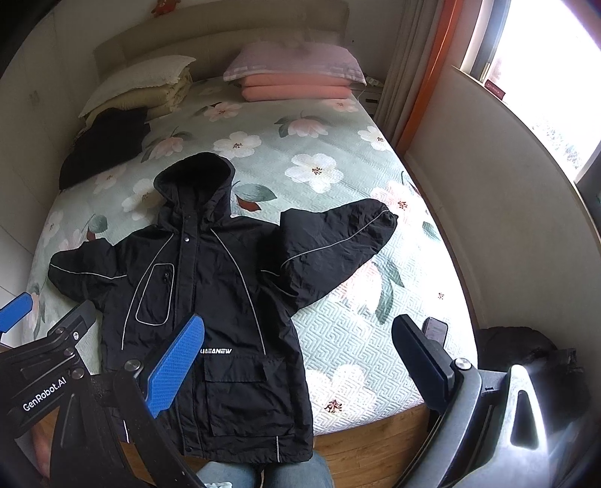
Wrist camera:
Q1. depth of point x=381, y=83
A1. about 1483 millimetres

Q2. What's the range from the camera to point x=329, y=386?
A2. about 446 millimetres

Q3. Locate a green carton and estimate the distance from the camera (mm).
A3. This photo doesn't show any green carton.

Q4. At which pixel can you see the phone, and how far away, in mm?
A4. x=435, y=329, 513 millimetres

